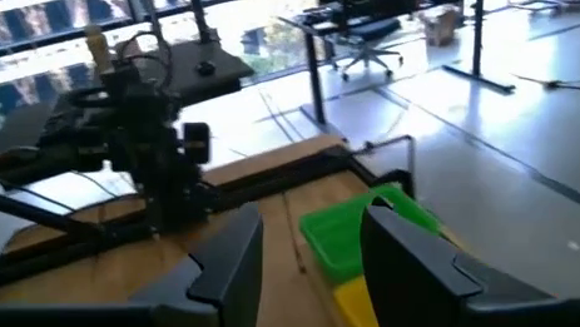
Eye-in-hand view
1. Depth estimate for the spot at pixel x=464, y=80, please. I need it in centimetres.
336.3 centimetres
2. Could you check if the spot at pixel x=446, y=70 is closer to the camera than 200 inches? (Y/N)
Y
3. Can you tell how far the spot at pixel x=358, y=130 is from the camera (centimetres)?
292.1 centimetres
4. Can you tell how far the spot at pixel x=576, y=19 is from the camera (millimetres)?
4207 millimetres
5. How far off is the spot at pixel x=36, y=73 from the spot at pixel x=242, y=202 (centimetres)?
340.9 centimetres
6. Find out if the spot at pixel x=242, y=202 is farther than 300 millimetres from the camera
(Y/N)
Y
